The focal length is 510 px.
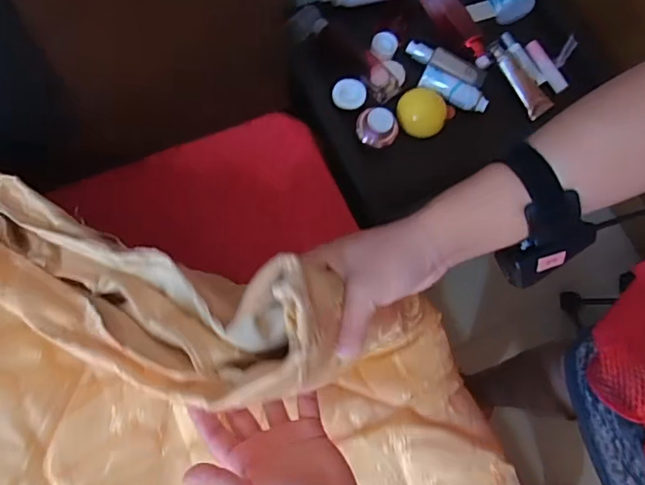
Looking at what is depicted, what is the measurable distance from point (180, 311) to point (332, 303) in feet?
0.37

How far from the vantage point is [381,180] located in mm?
724

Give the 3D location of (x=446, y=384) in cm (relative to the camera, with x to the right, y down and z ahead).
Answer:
(13.4, 15.3, 55.2)

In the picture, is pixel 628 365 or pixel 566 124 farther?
pixel 628 365

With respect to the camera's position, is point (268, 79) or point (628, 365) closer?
point (628, 365)

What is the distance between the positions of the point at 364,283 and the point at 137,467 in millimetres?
323

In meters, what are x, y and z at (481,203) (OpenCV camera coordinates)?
(0.108, -0.027, 0.346)

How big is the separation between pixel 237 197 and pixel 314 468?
0.39 meters

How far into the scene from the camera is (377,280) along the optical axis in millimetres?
338

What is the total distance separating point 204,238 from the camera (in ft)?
2.21

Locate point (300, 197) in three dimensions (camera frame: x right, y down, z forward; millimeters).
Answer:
(-28, -62, 692)

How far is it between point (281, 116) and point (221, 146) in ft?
0.29

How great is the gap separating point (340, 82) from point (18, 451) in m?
0.57

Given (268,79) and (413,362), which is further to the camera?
(268,79)

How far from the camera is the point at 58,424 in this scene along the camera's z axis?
0.48 m

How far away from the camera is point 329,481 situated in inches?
15.00

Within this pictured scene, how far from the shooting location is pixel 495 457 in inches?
21.22

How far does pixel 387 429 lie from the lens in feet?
1.76

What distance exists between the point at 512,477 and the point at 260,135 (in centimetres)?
49.7

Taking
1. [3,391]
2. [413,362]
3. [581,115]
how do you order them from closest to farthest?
[581,115]
[3,391]
[413,362]

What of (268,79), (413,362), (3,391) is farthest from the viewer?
(268,79)

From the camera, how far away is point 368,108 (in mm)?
719

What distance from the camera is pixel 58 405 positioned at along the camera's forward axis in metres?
0.49
